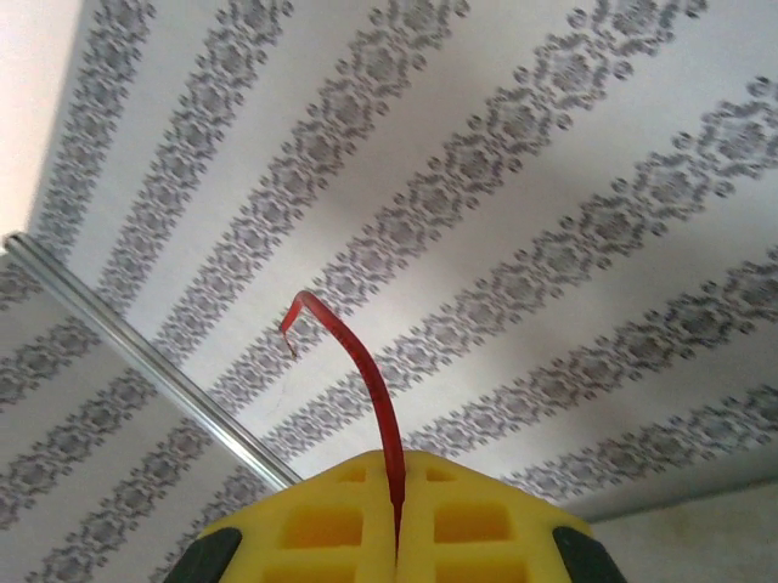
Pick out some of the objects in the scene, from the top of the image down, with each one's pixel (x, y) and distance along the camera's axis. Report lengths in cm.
- patterned fabric sheet: [550, 230]; 48.8 cm
- metal rail: [56, 279]; 83.6 cm

